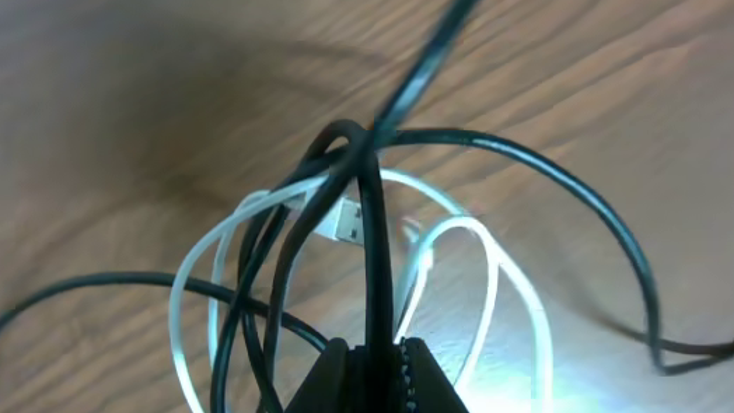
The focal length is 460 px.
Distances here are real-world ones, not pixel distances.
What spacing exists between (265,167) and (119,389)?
0.127 meters

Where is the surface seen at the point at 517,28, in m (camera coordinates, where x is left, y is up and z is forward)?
(-0.080, 0.095, 0.239)

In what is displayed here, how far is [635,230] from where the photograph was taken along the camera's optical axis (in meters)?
0.235

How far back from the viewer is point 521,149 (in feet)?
0.762

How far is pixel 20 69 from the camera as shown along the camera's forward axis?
0.225m

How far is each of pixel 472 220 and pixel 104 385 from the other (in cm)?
19.5

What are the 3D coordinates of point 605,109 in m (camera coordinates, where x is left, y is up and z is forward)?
(-0.127, 0.052, 0.238)

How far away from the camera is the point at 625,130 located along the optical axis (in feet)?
0.782

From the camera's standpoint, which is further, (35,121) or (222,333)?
(35,121)

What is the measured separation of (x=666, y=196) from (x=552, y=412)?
128 mm

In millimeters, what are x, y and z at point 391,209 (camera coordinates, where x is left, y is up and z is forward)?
(-12, -1, 230)

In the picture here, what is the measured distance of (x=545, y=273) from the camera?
9.12 inches

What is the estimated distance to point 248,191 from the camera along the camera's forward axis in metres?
0.227

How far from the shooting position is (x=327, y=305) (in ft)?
0.739

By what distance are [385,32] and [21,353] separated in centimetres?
23.6

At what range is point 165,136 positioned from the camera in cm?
22.7

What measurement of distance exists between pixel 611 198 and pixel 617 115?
0.146 ft

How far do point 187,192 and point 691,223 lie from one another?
0.262 meters

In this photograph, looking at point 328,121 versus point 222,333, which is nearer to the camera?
point 222,333

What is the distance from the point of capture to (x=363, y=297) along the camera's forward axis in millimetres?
226

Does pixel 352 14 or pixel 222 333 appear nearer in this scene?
pixel 222 333
